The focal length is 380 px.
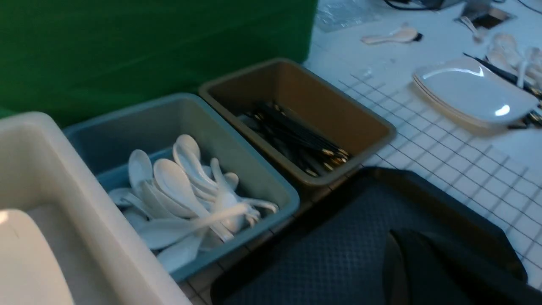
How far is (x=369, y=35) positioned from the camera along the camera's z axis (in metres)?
1.125

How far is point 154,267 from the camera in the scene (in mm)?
363

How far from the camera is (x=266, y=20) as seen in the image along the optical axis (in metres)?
0.685

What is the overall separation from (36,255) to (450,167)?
0.691 metres

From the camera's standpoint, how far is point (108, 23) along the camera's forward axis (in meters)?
0.475

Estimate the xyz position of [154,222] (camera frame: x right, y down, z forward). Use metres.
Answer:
(-0.158, 0.087, 0.509)

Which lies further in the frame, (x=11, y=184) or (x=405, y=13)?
(x=405, y=13)

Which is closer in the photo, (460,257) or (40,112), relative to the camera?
(460,257)

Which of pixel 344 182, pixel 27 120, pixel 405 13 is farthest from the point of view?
pixel 405 13

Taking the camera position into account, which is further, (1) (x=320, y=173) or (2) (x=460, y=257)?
(1) (x=320, y=173)

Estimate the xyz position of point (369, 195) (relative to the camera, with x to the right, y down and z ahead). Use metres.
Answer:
(0.164, 0.066, 0.649)

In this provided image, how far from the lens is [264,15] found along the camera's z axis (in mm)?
674

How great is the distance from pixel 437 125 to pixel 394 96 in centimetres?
12.3

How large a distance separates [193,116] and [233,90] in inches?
3.74

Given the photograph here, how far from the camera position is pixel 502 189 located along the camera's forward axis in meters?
0.712

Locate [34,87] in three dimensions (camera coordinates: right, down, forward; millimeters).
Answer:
(-287, -84, 463)

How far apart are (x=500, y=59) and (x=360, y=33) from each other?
382mm

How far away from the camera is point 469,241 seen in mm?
608

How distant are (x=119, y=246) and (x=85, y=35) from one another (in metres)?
0.261

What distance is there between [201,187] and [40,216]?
22.0 cm

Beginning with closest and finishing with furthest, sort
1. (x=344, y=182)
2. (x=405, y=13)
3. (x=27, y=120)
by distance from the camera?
1. (x=27, y=120)
2. (x=344, y=182)
3. (x=405, y=13)

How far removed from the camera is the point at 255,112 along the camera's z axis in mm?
774

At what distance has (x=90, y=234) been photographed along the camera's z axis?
0.456m
